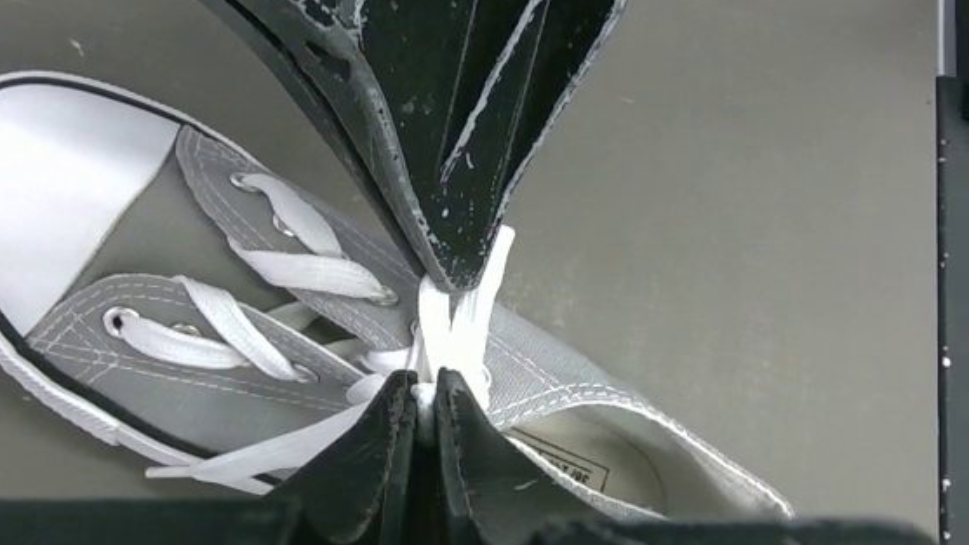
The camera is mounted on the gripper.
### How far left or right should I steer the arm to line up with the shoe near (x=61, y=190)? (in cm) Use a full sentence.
Centering the tool tip on the shoe near (x=61, y=190) calls for a sideways translation of 9.4 centimeters to the left.

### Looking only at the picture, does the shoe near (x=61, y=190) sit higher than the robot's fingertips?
Yes.

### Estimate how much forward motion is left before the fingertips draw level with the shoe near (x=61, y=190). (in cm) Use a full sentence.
Along where the gripper points, the separation between its tips and the shoe near (x=61, y=190) is 5.1 centimeters.

